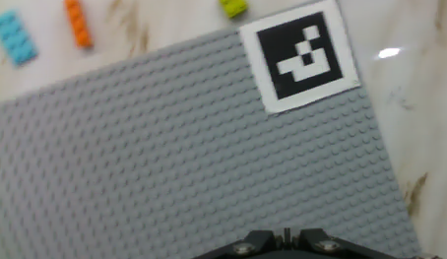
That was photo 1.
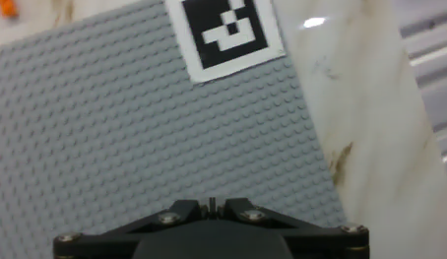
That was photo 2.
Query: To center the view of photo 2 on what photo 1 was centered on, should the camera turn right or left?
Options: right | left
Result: left
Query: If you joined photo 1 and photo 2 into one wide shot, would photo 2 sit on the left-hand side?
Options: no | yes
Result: no
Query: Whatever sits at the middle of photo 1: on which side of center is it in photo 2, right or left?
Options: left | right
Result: left
